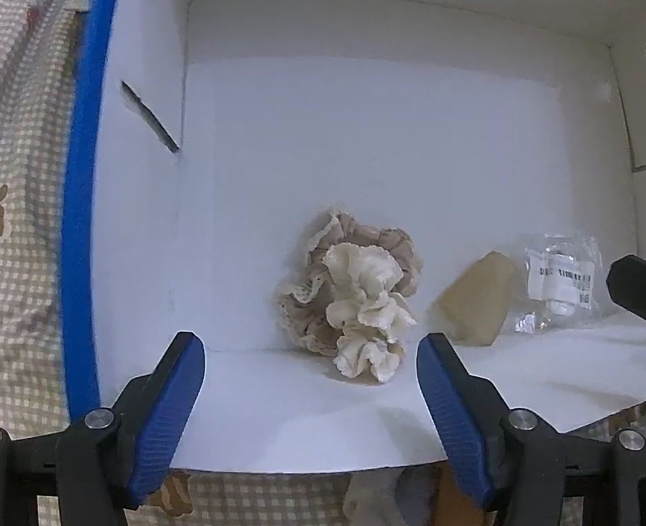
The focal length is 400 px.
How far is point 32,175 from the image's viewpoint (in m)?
0.211

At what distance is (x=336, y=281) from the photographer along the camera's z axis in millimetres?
187

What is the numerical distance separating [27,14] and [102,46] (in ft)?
0.814

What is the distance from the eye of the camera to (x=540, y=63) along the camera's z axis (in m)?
0.234

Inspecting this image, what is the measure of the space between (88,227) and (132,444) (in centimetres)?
6.0

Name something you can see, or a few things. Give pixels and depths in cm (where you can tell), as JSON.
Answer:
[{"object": "cream scrunchie", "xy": [368, 310], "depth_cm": 17.2}, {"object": "pink scrunchie", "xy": [381, 245]}, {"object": "clear packet", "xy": [558, 284]}]

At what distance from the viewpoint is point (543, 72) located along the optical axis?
0.768 feet

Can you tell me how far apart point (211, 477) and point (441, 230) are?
0.182m

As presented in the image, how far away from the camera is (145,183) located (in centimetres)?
14.9

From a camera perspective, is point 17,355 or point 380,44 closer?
point 17,355

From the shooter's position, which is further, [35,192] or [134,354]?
[35,192]

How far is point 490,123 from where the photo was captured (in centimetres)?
22.8

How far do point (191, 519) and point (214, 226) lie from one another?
0.157 metres

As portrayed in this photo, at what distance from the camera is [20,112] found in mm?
219

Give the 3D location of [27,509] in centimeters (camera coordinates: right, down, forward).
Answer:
(-6.2, 5.5, 5.7)

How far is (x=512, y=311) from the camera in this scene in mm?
223

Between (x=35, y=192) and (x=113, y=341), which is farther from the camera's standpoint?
(x=35, y=192)

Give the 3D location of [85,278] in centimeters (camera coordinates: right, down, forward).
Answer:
(-6.4, 0.5, 9.7)
